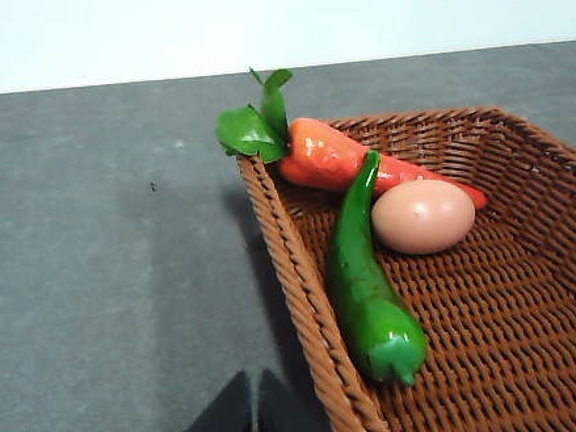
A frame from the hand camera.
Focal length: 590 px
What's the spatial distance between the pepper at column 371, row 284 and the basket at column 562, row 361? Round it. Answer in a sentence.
The 3D distance between the pepper at column 371, row 284 and the basket at column 562, row 361 comes to 10 centimetres.
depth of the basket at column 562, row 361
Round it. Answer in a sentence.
The camera is separated from the basket at column 562, row 361 by 29 centimetres.
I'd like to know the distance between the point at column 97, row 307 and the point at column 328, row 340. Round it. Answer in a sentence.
The Euclidean distance from the point at column 97, row 307 to the point at column 328, row 340 measures 18 centimetres.
